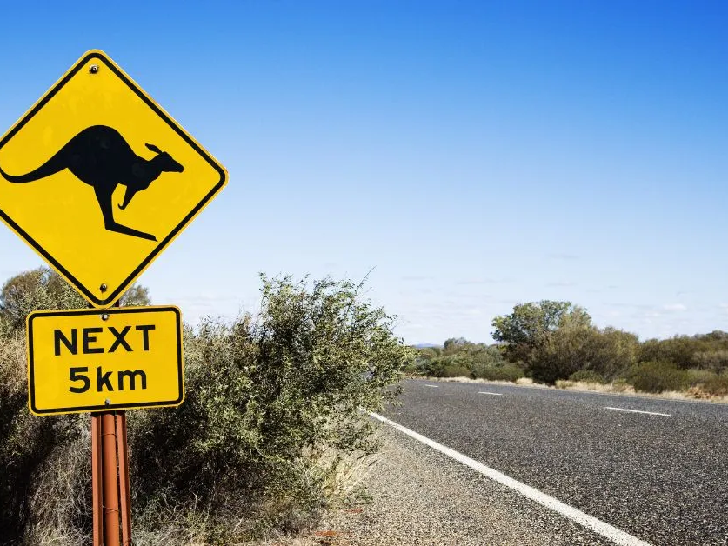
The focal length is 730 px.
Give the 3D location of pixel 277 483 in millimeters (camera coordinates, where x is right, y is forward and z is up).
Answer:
(-564, 4725, -1379)

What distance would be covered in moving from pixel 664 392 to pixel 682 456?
16.6m

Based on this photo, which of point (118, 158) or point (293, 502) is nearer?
point (118, 158)

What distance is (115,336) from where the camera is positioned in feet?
9.35

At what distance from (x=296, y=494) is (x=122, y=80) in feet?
9.55

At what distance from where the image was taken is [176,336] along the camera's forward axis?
291 cm

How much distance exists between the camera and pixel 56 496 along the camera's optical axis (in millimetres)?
4484

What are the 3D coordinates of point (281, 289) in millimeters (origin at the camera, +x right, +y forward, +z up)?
(-566, 4940, -116)

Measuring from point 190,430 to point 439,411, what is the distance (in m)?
9.22

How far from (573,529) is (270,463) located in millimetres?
2129

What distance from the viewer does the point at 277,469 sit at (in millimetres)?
4659

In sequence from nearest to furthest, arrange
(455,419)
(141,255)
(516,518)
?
(141,255), (516,518), (455,419)

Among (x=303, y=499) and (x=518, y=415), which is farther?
(x=518, y=415)

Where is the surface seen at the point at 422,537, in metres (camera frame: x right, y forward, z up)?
(0.38, 4.87, -1.77)

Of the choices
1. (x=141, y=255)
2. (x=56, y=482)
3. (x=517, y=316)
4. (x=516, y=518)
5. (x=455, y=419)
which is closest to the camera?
(x=141, y=255)

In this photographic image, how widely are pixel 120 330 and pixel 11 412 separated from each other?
225cm

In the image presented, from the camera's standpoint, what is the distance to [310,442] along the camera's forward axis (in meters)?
4.80

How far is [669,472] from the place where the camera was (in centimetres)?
715

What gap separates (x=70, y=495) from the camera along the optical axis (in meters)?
4.51

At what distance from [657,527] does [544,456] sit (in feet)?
10.2

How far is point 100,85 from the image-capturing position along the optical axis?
9.96 feet

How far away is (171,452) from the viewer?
4.79m
